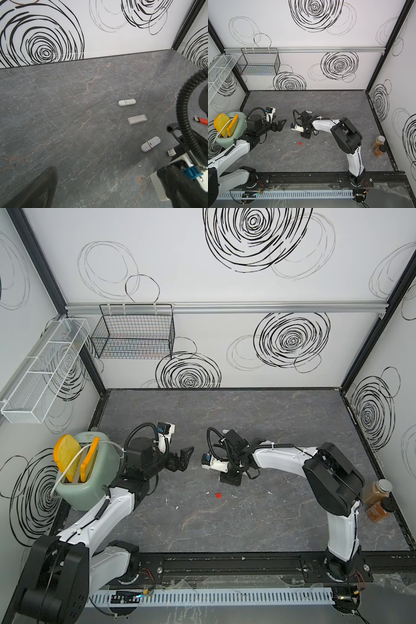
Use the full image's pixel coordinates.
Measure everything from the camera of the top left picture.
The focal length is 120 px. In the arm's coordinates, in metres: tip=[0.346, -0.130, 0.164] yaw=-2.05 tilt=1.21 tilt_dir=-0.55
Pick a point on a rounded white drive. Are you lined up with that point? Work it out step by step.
Rounded white drive: at (127, 103)
Spot straight below the gripper: (95, 197)
Error right in the picture ≈ 0.078 m
Error up in the picture ≈ 0.222 m
Picture right, in the arm's axes = (cos(yaw), sin(yaw)) = (cos(-2.05), sin(-2.05)) = (-0.461, -0.887)
Picture up, in the arm's axes = (-sin(yaw), cos(yaw)) = (0.887, -0.461)
Move = error right · picture right + error up · picture up = 0.078 · (-0.461, -0.887) + 0.222 · (0.887, -0.461) = (0.161, -0.172) m
Goal = tip + move = (0.346, -0.130) + (0.161, -0.172) = (0.507, -0.302) m
Length of the move = √(0.161² + (-0.172)²) = 0.236 m
Lined up (within 0.02 m)? 0.236 ≥ 0.02, so no
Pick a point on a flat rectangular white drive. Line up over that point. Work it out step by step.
Flat rectangular white drive: at (136, 119)
Spot straight below the gripper: (95, 197)
Error right in the picture ≈ 0.103 m
Error up in the picture ≈ 0.167 m
Picture right, in the arm's axes = (cos(yaw), sin(yaw)) = (cos(-2.05), sin(-2.05)) = (-0.461, -0.887)
Picture up, in the arm's axes = (-sin(yaw), cos(yaw)) = (0.887, -0.461)
Move = error right · picture right + error up · picture up = 0.103 · (-0.461, -0.887) + 0.167 · (0.887, -0.461) = (0.101, -0.168) m
Goal = tip + move = (0.346, -0.130) + (0.101, -0.168) = (0.447, -0.298) m
Length of the move = √(0.101² + (-0.168)²) = 0.196 m
Lined up to begin with (within 0.02 m)? 0.196 ≥ 0.02, so no
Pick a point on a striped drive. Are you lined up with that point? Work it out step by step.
Striped drive: at (150, 143)
Spot straight below the gripper: (95, 197)
Error right in the picture ≈ 0.129 m
Error up in the picture ≈ 0.102 m
Picture right, in the arm's axes = (cos(yaw), sin(yaw)) = (cos(-2.05), sin(-2.05)) = (-0.461, -0.887)
Picture up, in the arm's axes = (-sin(yaw), cos(yaw)) = (0.887, -0.461)
Move = error right · picture right + error up · picture up = 0.129 · (-0.461, -0.887) + 0.102 · (0.887, -0.461) = (0.031, -0.161) m
Goal = tip + move = (0.346, -0.130) + (0.031, -0.161) = (0.377, -0.291) m
Length of the move = √(0.031² + (-0.161)²) = 0.164 m
Lined up (within 0.02 m)? 0.164 ≥ 0.02, so no
